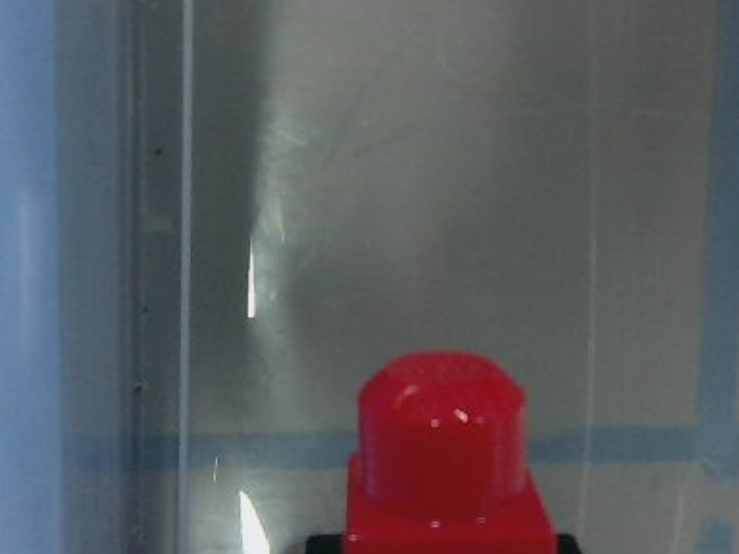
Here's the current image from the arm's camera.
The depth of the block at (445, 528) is 13.3 centimeters.
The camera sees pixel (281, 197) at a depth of 21.2 centimeters.
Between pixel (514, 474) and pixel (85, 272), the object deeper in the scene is pixel (85, 272).
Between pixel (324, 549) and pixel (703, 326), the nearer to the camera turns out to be pixel (324, 549).
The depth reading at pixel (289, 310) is 21.7 centimeters.
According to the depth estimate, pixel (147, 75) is 20.6 centimeters from the camera.
